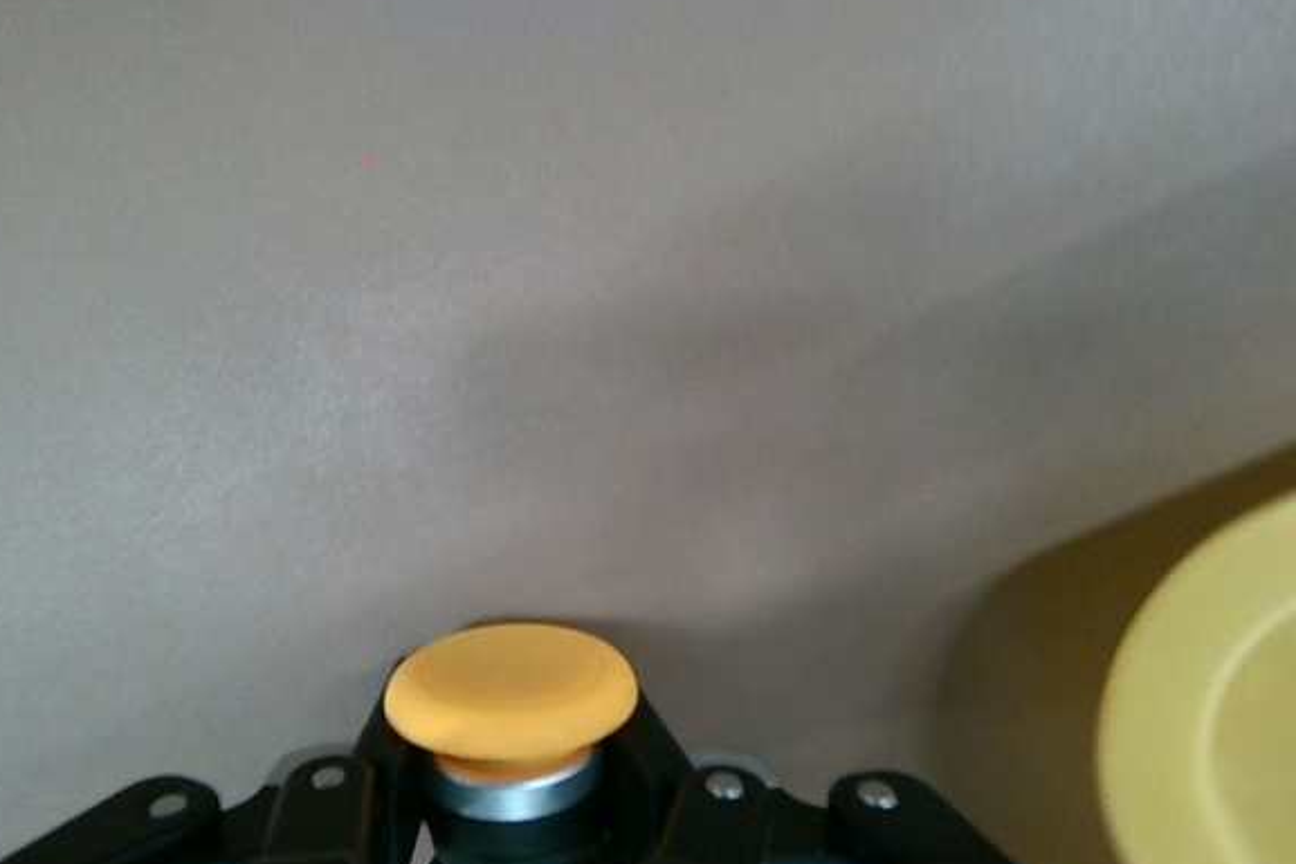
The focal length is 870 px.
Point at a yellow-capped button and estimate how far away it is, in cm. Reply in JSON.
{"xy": [510, 699], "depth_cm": 12.2}
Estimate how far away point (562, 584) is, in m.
0.15
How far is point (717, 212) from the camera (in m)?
0.15
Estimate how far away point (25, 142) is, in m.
0.16
